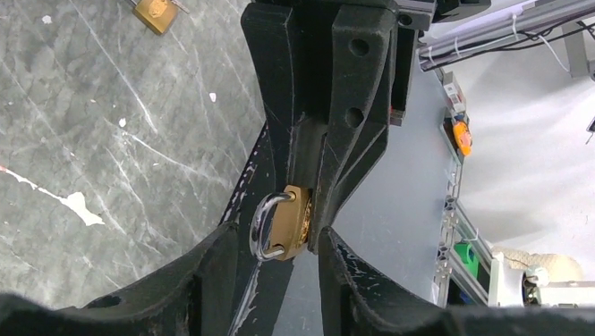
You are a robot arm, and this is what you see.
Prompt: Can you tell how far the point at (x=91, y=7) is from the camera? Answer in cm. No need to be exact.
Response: 33 cm

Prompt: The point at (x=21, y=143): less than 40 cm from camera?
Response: yes

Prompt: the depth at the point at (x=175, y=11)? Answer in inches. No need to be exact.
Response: 15 in

